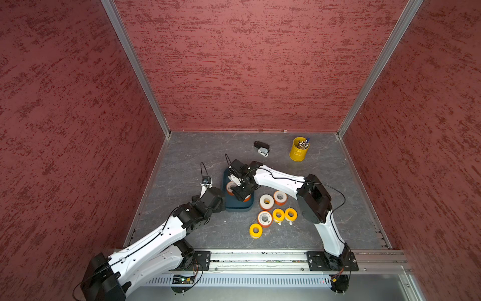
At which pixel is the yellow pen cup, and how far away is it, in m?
(300, 145), 0.944 m
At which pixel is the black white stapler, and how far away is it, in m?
(263, 149), 1.098 m
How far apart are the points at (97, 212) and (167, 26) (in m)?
0.806
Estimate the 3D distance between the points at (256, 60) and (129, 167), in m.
0.799
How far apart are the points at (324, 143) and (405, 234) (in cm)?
60.1
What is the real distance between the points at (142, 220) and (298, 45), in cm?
110.1
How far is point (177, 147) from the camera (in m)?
1.153
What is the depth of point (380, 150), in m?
0.919
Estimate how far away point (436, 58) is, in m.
0.649
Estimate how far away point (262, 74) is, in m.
0.944
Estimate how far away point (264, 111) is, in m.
1.144
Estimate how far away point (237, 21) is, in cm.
76.2
